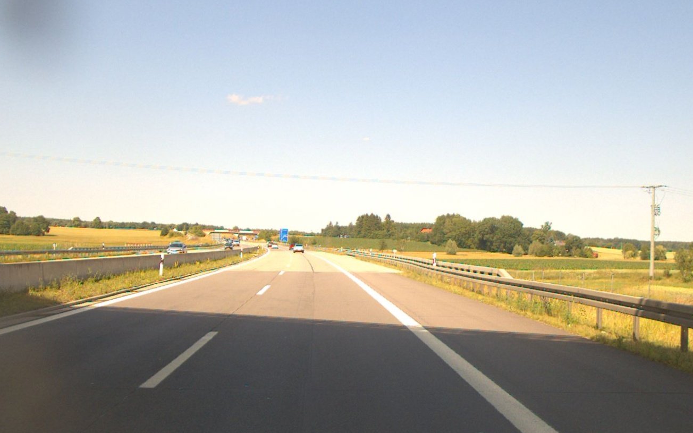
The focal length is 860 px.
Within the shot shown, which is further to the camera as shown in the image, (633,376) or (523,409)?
(633,376)

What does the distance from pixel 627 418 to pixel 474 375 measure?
8.90ft

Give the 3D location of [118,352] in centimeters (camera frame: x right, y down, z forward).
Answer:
(-328, 187, 1228)

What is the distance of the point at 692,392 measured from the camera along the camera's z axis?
918 centimetres

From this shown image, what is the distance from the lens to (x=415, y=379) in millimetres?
9993

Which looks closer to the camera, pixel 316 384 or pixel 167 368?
pixel 316 384

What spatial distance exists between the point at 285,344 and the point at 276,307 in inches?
315

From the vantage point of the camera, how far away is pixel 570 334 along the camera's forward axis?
49.9ft

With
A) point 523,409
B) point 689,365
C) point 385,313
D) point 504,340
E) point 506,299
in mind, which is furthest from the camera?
point 506,299

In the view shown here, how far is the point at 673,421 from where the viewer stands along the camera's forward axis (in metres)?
7.62

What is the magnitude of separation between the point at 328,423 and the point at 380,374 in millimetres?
3052

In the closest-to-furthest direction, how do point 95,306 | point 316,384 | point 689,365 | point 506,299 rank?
point 316,384 < point 689,365 < point 95,306 < point 506,299

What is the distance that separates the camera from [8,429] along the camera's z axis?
277 inches

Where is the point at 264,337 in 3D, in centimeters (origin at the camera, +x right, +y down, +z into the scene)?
(-139, 194, 1441)

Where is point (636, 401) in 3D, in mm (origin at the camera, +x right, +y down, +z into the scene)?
(2914, 1775, 8603)

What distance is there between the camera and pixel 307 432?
7.07 m

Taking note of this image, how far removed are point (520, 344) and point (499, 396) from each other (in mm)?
4990

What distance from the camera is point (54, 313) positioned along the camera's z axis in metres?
19.5

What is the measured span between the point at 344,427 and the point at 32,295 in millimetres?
16912

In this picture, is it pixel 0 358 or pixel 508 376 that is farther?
pixel 0 358

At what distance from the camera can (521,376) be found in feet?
33.7

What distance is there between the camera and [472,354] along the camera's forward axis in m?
12.4

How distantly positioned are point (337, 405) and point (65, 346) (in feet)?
20.6
